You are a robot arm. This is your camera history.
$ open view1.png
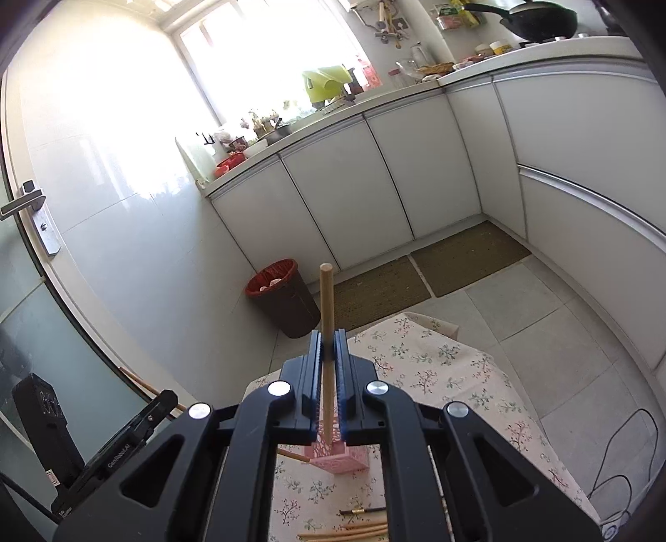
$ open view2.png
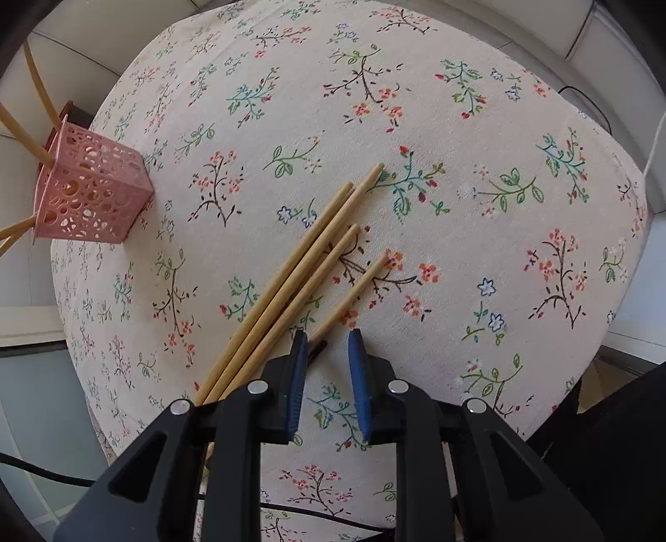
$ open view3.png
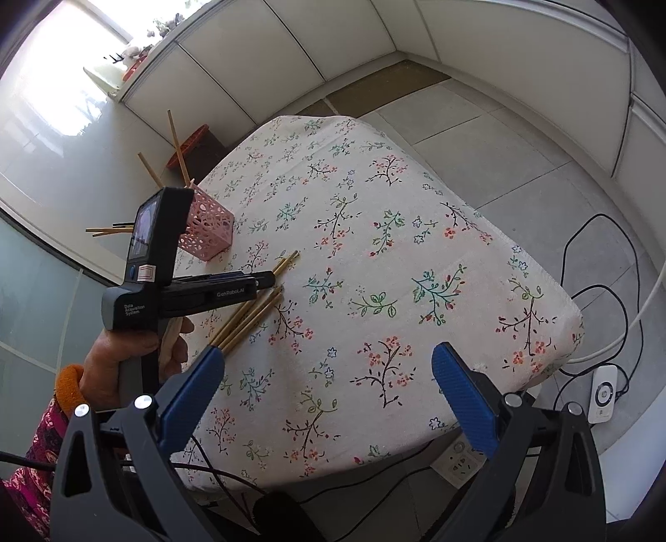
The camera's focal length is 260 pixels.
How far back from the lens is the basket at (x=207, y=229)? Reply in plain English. Roughly 33.8 cm from the viewpoint.
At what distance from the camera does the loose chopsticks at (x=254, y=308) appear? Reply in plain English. Depth: 28.7 cm.
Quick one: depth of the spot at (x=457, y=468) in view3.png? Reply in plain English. The camera is 27.3 cm from the spot at (x=457, y=468) in view3.png.
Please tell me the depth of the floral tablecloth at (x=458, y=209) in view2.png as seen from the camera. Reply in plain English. It's 11.5 cm away.
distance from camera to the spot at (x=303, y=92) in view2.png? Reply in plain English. About 13.8 cm from the camera.
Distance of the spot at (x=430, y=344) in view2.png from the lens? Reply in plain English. Around 11.7 cm.
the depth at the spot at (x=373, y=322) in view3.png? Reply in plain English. It's about 21.3 cm away.
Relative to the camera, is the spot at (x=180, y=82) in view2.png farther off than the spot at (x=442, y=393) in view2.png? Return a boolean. True
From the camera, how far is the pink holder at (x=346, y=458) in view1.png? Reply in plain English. It's roughly 30.0 cm from the lens.
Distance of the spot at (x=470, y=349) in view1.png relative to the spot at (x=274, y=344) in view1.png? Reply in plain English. Approximately 94.7 cm.
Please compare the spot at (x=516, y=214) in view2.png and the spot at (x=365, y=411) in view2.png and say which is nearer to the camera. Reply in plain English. It looks like the spot at (x=365, y=411) in view2.png is nearer.
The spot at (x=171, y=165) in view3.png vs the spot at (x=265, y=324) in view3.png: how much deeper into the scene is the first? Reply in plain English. 60.3 cm, approximately.
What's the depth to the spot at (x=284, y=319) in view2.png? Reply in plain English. 13.4 cm, roughly.
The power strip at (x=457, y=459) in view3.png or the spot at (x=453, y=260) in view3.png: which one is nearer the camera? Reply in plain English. Should be the spot at (x=453, y=260) in view3.png.
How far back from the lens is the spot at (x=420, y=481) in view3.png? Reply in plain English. 31.1 cm, roughly.
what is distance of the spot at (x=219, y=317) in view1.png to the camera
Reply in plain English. Roughly 89.9 cm.
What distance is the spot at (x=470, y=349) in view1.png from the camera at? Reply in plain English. It's 43.7 cm away.
